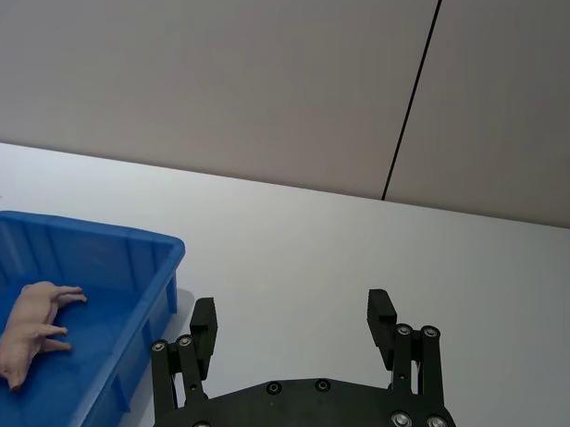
distance from camera to the surface at (406, 229)? No need to be exact.
Answer:
Approx. 50 centimetres.
how far apart the surface at (93, 191) and the surface at (146, 91)
No need to be exact.
Answer:
Approx. 16 centimetres.
I'd like to know the distance between the surface at (355, 191) and the surface at (328, 232). No need to be exact.
Answer:
Approx. 12 centimetres.
So how far away from us is the surface at (65, 250) in this picture? No need to be exact.
Answer:
Approx. 33 centimetres.
